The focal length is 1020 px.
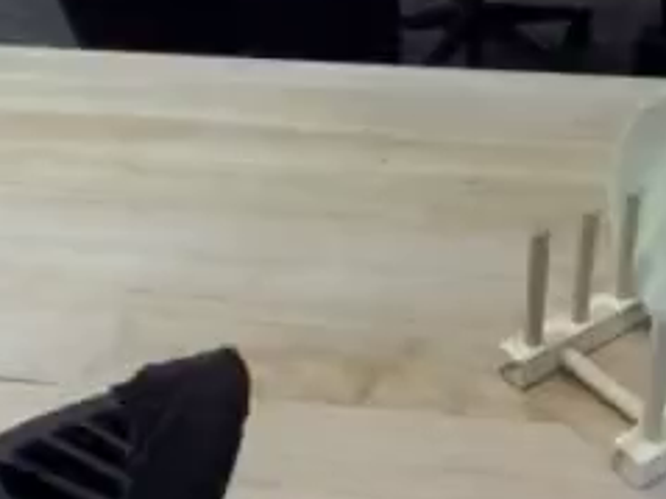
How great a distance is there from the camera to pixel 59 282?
0.50m

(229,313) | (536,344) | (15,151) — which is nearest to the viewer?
(536,344)

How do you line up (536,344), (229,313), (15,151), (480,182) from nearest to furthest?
(536,344), (229,313), (480,182), (15,151)

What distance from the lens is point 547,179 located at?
0.54 meters

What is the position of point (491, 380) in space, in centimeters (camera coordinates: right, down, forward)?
(6.6, 5.5, 41.8)

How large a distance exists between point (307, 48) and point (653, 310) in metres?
0.79

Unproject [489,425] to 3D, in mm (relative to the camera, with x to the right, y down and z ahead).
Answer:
(62, 70, 397)

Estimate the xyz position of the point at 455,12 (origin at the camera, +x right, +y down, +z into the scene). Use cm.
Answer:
(32.1, -61.5, 265.2)

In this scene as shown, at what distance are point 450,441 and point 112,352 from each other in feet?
0.51

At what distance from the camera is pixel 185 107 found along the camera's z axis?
64.1 cm

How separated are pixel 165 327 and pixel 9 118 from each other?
0.24 m

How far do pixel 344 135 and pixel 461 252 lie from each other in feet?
0.44

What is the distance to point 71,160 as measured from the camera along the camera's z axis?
1.955 feet

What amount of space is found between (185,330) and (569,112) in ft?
0.90

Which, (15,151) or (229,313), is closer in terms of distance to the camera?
(229,313)

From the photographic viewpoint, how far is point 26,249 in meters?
0.53

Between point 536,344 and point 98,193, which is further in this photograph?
point 98,193

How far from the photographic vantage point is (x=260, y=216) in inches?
21.06

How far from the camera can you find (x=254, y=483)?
385 millimetres

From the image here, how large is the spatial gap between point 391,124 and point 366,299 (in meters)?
0.17

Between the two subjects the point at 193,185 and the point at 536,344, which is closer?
the point at 536,344

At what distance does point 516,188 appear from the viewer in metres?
0.54

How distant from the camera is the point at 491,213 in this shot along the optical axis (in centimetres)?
52.1
